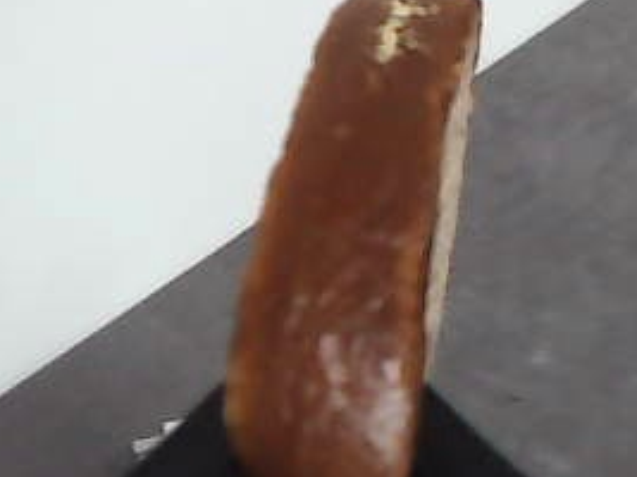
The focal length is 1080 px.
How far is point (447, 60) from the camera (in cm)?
11.0
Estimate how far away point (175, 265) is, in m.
0.872
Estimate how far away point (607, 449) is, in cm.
67.1
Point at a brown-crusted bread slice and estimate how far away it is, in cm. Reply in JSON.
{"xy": [342, 292], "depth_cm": 9.2}
